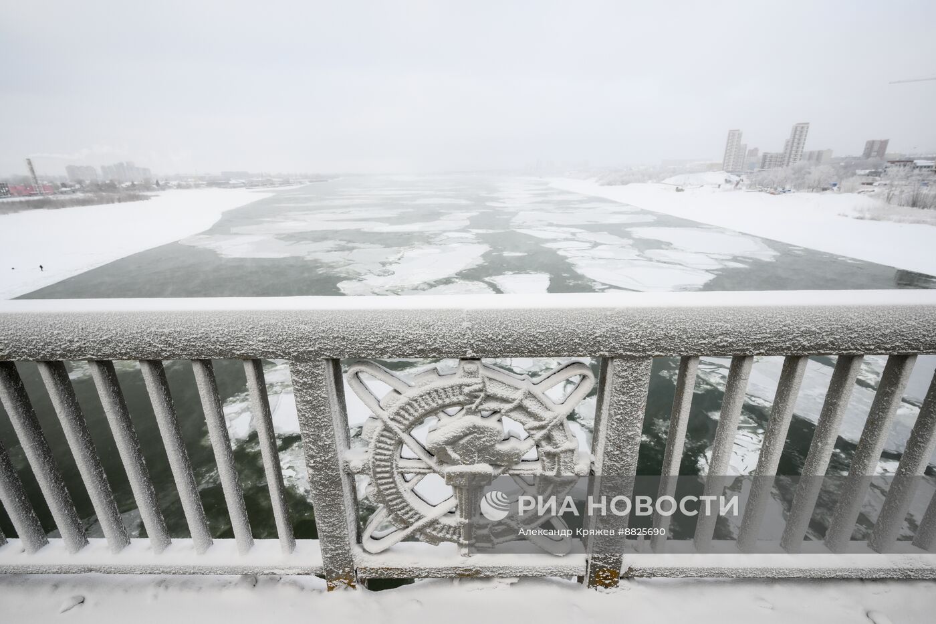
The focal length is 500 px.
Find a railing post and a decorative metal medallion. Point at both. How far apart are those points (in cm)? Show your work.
Railing post: pixel (327, 464), depth ~ 152.8 cm
Decorative metal medallion: pixel (465, 450), depth ~ 150.1 cm
Difference in the image plane ~ 42.8 cm
Depth difference = 152.8 - 150.1 = 2.7 cm
Distance = sqrt(difference in the image plane**2 + depth difference**2) = sqrt(42.8**2 + 2.7**2) = 42.9 cm
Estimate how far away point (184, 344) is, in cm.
137.3
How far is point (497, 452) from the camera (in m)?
1.506
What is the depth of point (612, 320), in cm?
134.4
